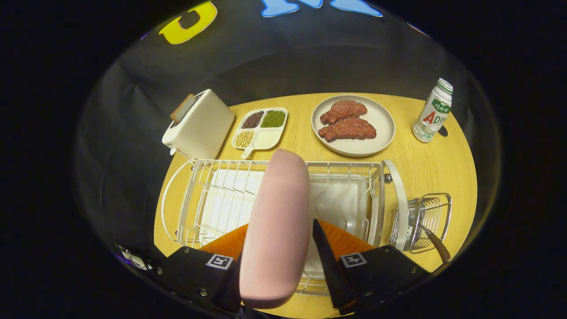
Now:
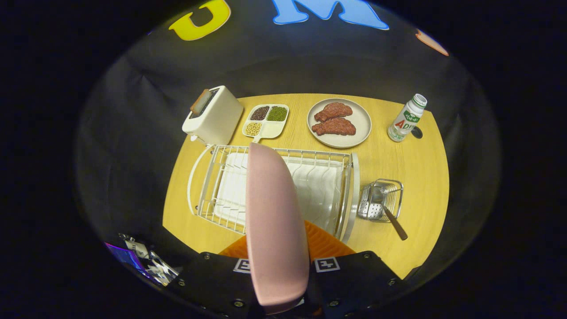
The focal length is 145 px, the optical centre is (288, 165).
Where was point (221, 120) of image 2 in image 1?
[205, 129]
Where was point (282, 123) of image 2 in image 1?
[280, 129]
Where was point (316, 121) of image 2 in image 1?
[323, 124]
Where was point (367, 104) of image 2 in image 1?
[381, 99]
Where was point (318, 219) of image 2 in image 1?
hidden
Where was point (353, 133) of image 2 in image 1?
[373, 135]
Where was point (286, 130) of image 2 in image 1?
[285, 138]
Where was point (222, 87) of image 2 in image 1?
[207, 91]
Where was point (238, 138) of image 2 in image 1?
[227, 151]
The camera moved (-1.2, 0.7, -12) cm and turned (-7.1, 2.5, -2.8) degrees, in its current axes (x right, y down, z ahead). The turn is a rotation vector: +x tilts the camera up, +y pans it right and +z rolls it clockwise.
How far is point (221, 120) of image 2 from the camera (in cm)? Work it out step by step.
Match in image 1: (205, 129)
Lens distortion: too large to triangulate
Estimated depth ≈ 44.7 cm
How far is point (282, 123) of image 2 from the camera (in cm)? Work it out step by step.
Match in image 1: (280, 129)
Lens distortion: too large to triangulate
Estimated depth ≈ 47.7 cm
